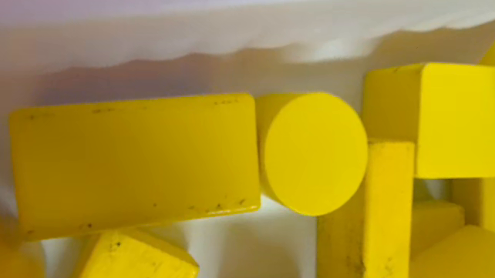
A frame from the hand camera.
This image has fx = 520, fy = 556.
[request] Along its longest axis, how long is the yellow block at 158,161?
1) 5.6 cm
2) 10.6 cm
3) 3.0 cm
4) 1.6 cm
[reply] 1)
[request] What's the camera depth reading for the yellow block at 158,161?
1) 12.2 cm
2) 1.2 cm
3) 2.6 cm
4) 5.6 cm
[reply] 1)
